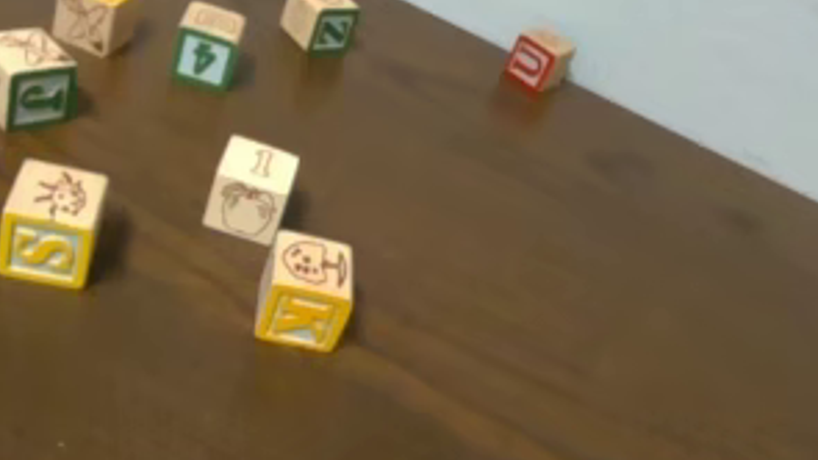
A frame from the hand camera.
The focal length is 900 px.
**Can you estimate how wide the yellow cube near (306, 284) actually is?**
3 centimeters.

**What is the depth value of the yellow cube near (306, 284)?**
32 centimeters.

